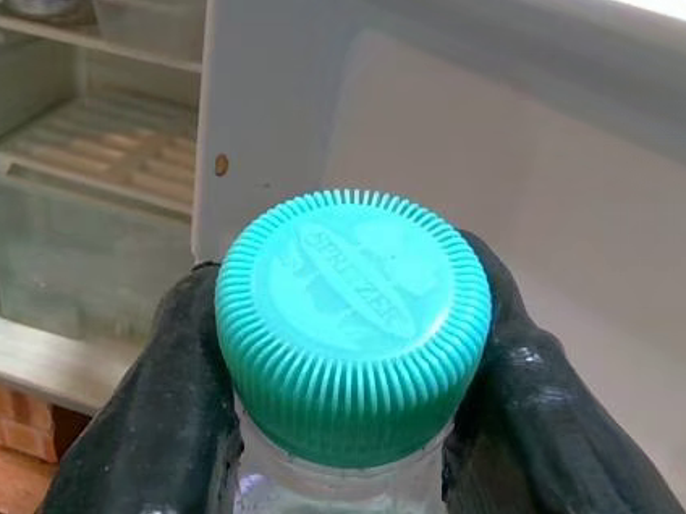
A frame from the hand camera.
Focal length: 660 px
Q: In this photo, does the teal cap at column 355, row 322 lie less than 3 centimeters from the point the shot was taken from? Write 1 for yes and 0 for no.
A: 0
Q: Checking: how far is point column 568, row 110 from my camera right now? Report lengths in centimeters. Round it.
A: The camera is 29 centimeters from point column 568, row 110.
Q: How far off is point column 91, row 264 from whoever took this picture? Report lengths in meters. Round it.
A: 0.76 meters, roughly.
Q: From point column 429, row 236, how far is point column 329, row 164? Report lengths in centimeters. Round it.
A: Around 34 centimeters, point to point.
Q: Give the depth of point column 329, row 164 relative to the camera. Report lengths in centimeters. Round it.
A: Roughly 42 centimeters from the viewpoint.
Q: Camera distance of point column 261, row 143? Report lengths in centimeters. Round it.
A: Looks like 39 centimeters.
